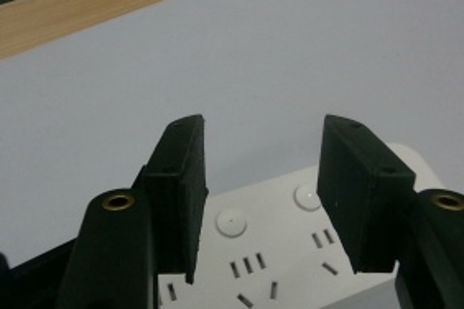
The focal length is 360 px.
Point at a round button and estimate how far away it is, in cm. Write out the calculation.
Location: (232, 222)
Edges: (216, 223), (245, 223)
Apparent size = 245 − 216 = 29 px
True size ≈ 1.4 cm
Depth = focal length × true size / apparent size = 360 × 1.4 / 29 = 17.4 cm
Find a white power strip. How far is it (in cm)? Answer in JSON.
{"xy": [273, 273], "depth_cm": 16.2}
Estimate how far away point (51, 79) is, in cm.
26.0
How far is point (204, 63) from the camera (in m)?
0.278
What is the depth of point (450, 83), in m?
0.281
